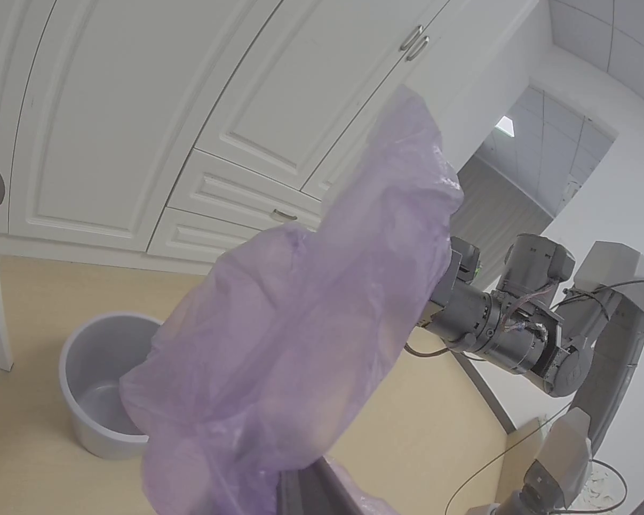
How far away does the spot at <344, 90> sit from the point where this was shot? about 74.2 cm
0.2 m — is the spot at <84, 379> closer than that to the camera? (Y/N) N
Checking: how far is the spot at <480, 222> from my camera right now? about 603.2 cm
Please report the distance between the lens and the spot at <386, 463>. about 84.7 cm
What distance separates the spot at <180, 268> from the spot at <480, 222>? about 665.7 cm
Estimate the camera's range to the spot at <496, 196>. about 587.0 cm
